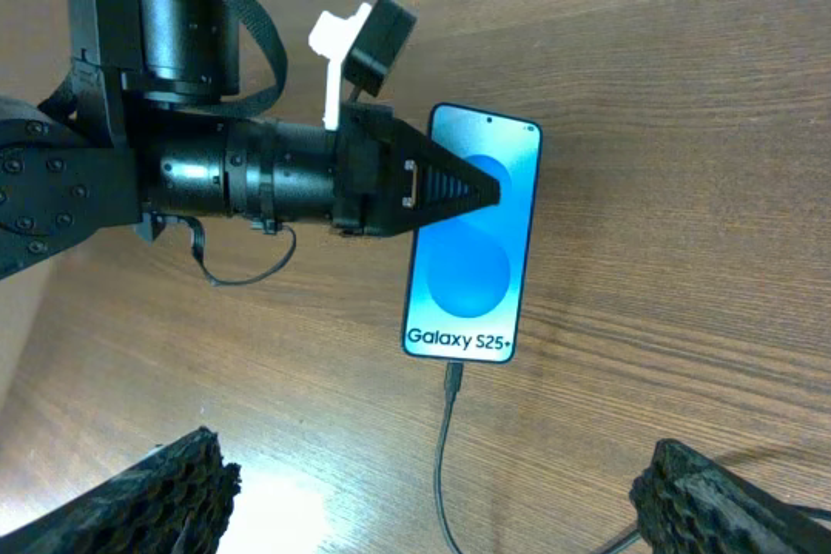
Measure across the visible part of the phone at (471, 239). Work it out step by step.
True span ≈ 15.6 cm
Edge pixels: (456, 359), (487, 113)
Span in the image = √((487 − 456)² + (359 − 113)²) = 248 px
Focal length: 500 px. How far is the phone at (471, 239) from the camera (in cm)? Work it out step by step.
Depth = focal length × true span / span in the image = 500 × 15.6 / 248 = 31.5 cm
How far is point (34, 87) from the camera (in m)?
0.715
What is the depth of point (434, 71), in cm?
47.6
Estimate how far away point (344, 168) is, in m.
0.256
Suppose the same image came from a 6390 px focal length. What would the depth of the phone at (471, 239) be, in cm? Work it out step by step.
Depth = focal length × true span / span in the image = 6390 × 15.6 / 248 = 402.0 cm
